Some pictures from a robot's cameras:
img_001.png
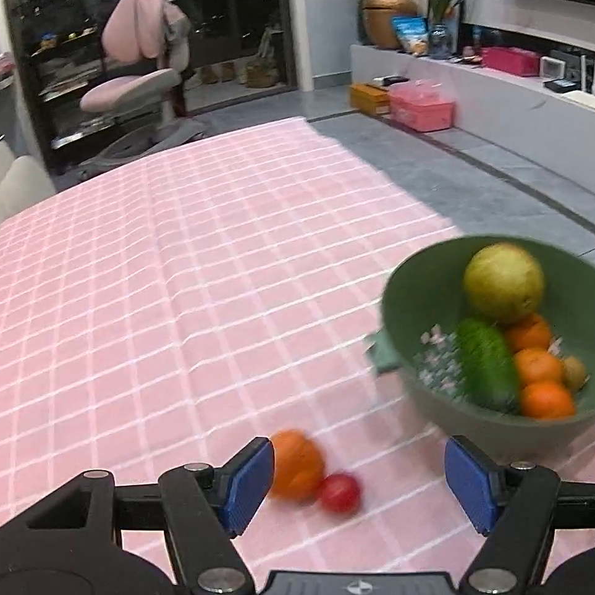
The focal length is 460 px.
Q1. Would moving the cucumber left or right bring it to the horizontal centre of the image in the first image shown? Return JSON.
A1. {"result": "left"}

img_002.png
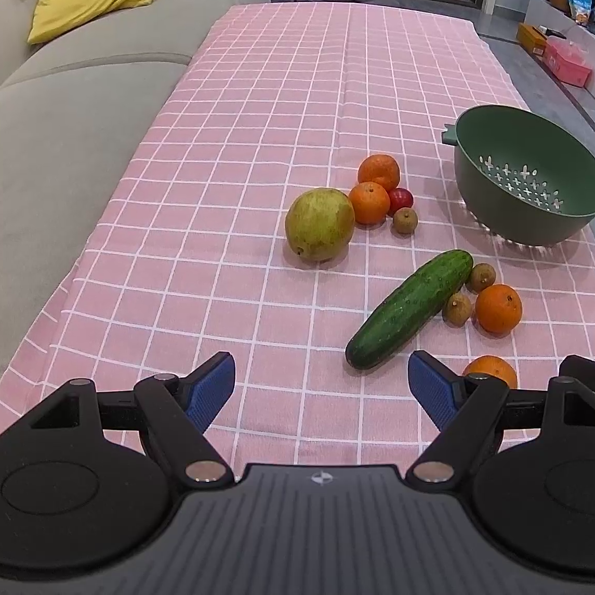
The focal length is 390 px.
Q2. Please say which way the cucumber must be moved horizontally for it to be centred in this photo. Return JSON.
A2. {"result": "left"}

